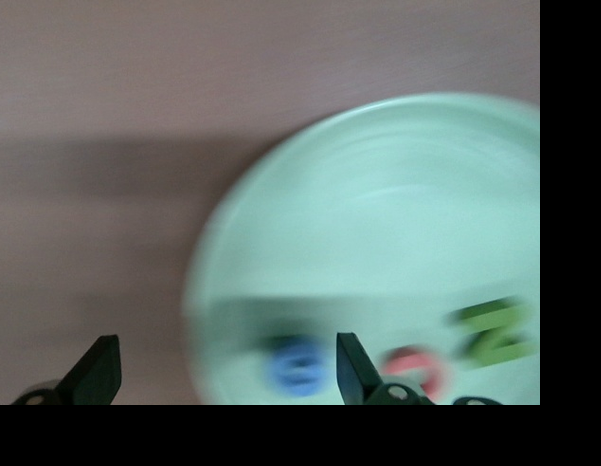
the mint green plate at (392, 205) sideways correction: 76 millimetres to the right.
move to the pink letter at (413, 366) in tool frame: 91 millimetres to the right, 22 millimetres down, 14 millimetres forward.
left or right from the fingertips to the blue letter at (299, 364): Right.
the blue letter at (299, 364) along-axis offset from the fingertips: 17 millimetres.
